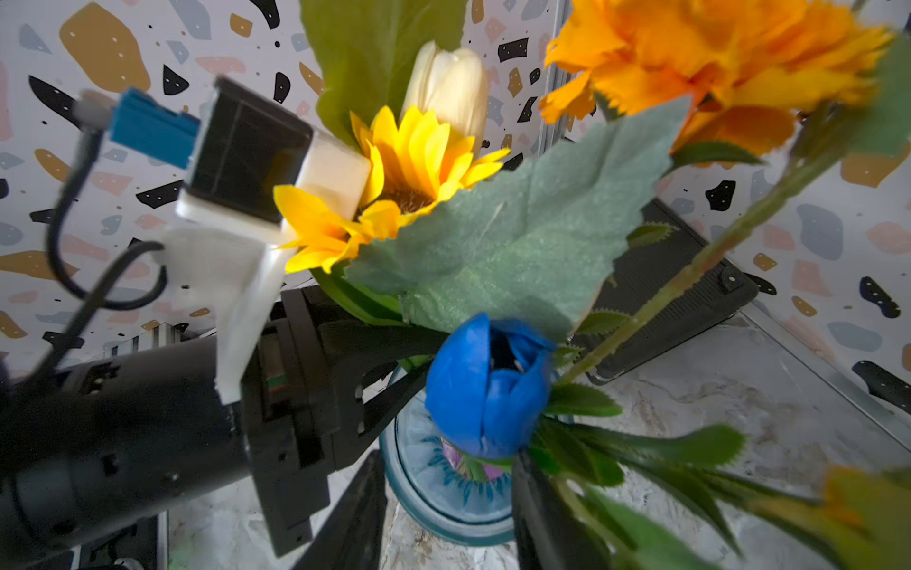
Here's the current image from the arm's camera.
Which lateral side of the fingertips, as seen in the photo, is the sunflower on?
left
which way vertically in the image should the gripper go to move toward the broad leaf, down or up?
up
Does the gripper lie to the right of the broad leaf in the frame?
No.
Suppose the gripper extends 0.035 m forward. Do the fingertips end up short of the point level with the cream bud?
Yes.
